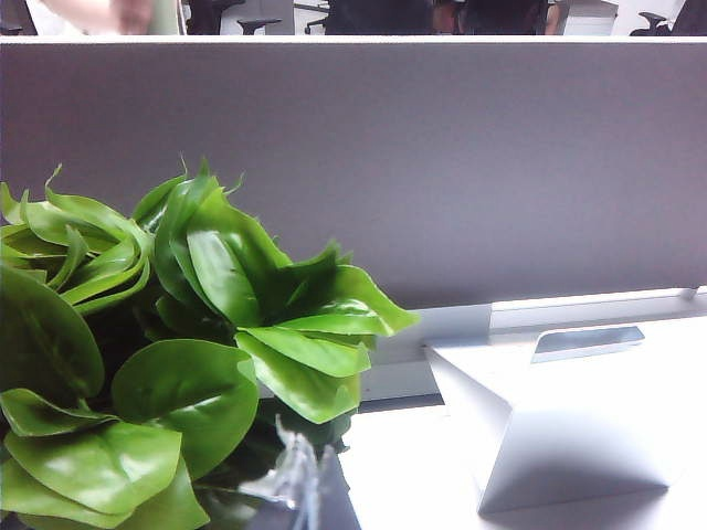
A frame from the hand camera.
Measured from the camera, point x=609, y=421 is 36 cm away.
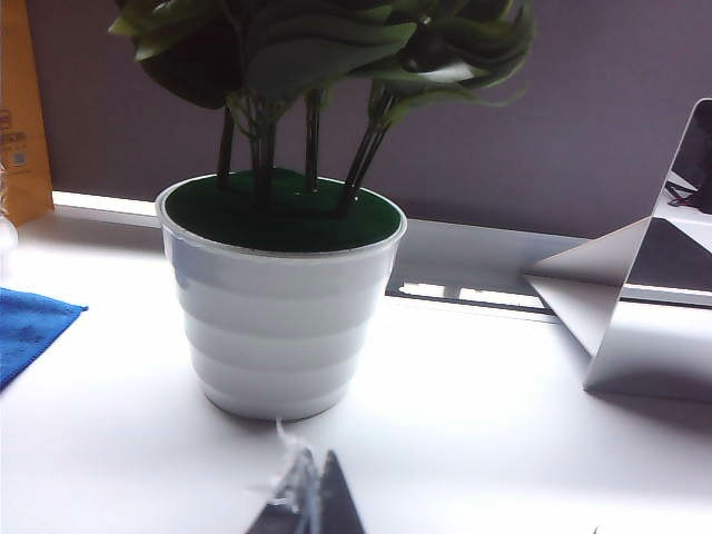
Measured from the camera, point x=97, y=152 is 59 cm away.
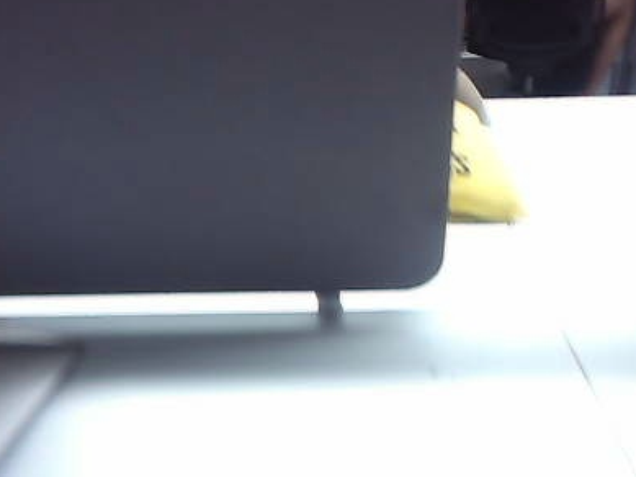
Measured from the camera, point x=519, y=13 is 330 cm away.
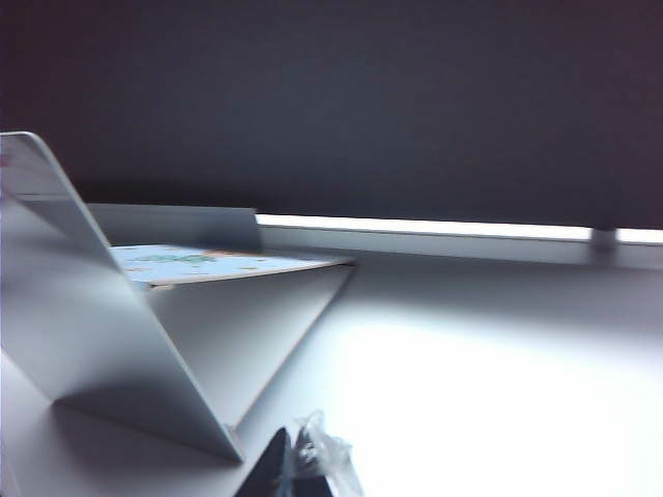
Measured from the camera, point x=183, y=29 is 43 cm away.
